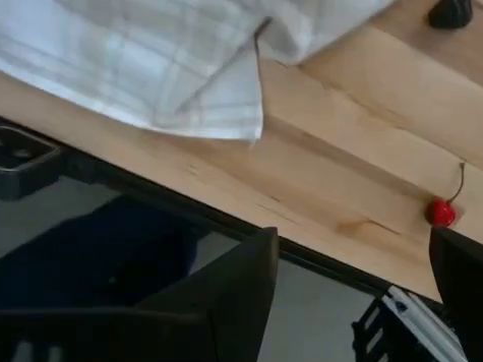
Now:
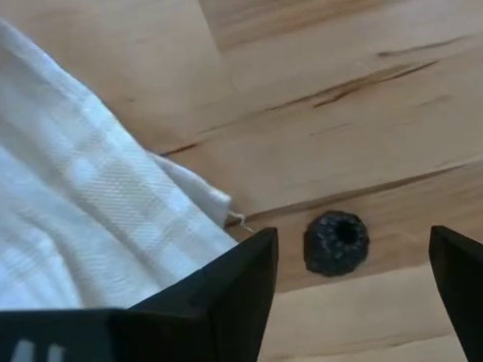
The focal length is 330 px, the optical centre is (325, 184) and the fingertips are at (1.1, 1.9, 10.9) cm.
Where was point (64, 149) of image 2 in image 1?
out of view
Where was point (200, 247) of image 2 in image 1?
out of view
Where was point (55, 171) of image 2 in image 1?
out of view
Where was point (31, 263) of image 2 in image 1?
out of view
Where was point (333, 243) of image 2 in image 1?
[461, 2]
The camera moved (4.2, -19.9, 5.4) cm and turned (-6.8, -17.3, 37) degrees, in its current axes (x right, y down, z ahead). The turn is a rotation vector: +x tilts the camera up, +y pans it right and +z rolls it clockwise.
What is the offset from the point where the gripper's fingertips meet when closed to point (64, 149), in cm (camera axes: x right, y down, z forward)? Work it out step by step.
Same point in image 1: out of view, so can't triangulate
Estimated depth ≈ 9.5 cm
Right of the camera = (x − centre x) × depth ÷ focal length = (64 − 325) × 9.5 ÷ 330 = -7.5 cm
Down from the camera = (y − centre y) × depth ÷ focal length = (149 − 184) × 9.5 ÷ 330 = -1.0 cm
Offset = (right, down, depth) − fingertips = (-7.5, -1.0, 9.5) − (1.1, 1.9, 10.9) = (-8.6, -2.9, -1.4) cm
Would the fingertips close on that exact spot? no
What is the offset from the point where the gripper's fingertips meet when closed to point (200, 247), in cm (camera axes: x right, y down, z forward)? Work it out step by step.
Same point in image 1: out of view, so can't triangulate
Estimated depth ≈ 10.7 cm
Right of the camera = (x − centre x) × depth ÷ focal length = (200 − 325) × 10.7 ÷ 330 = -4.1 cm
Down from the camera = (y − centre y) × depth ÷ focal length = (247 − 184) × 10.7 ÷ 330 = 2.0 cm
Offset = (right, down, depth) − fingertips = (-4.1, 2.0, 10.7) − (1.1, 1.9, 10.9) = (-5.2, 0.1, -0.2) cm
Would the fingertips close on that exact spot? no
